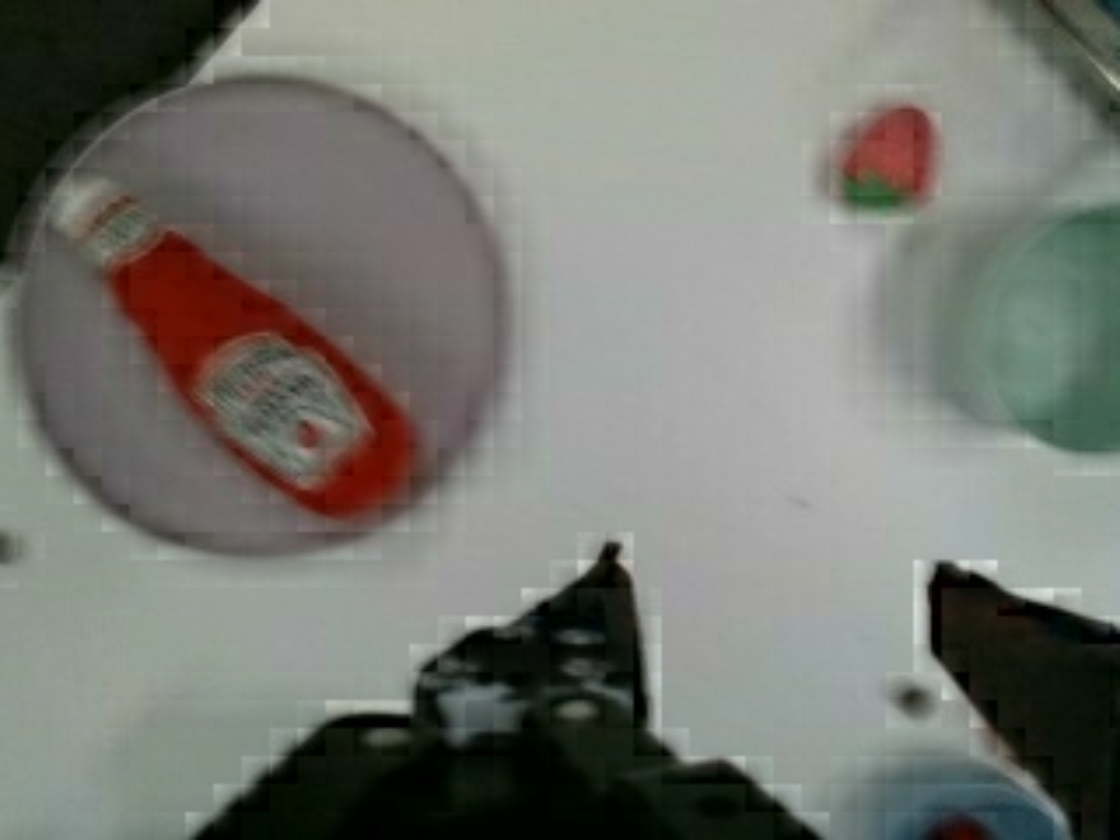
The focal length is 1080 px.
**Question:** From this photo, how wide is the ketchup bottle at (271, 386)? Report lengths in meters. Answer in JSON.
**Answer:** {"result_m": 0.050}

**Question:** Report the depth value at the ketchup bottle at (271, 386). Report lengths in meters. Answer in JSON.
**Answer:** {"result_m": 0.420}

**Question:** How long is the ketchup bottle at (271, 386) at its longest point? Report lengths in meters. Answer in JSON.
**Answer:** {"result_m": 0.174}

